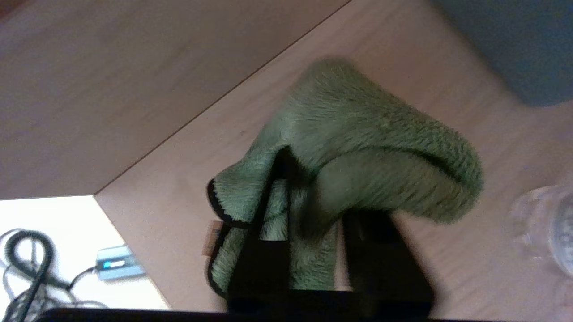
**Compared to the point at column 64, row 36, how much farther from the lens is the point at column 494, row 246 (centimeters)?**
11.8

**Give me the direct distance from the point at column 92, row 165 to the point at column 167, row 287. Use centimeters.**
10.8

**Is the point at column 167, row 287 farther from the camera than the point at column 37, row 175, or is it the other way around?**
point at column 167, row 287

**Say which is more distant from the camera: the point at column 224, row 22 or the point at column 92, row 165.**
point at column 92, row 165

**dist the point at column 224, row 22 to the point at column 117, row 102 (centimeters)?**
7.3

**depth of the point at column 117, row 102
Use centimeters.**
15.8

